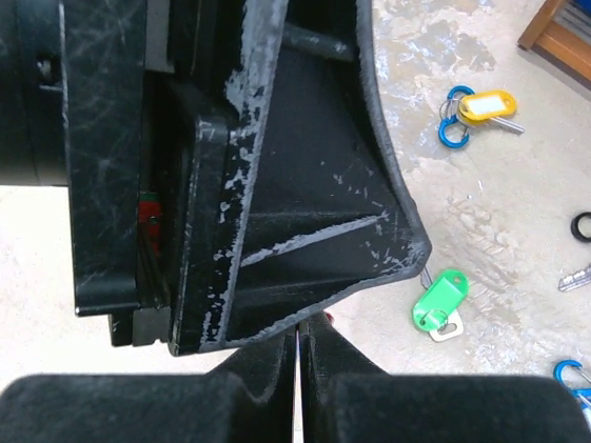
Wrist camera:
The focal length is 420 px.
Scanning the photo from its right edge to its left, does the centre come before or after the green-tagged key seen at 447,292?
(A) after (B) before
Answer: (A)
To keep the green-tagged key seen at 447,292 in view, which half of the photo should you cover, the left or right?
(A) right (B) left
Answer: (B)
